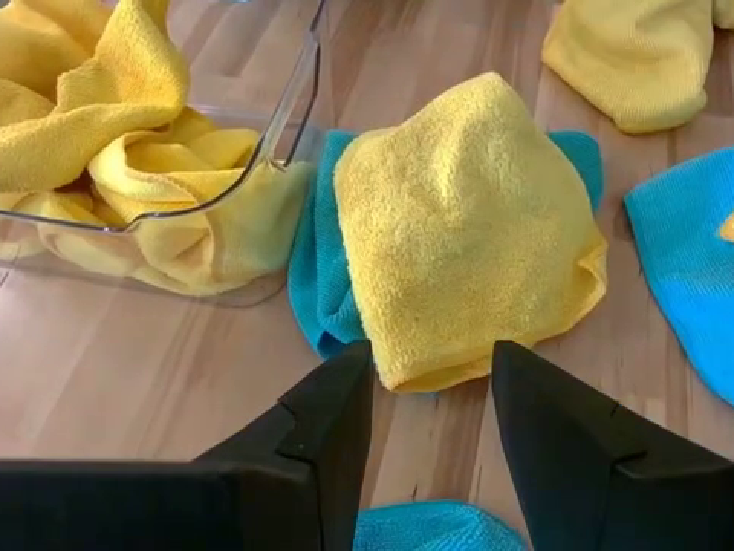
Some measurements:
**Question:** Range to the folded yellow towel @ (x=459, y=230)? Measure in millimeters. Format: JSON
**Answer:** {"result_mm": 238}

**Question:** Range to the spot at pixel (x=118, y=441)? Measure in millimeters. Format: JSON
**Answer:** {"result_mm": 260}

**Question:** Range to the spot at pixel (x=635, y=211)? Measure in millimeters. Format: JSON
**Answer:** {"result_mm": 288}

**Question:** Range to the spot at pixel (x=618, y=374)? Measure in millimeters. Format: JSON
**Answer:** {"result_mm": 250}

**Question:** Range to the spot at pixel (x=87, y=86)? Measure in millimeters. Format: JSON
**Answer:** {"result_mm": 295}

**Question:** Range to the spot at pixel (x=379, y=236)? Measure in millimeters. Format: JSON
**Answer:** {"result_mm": 236}

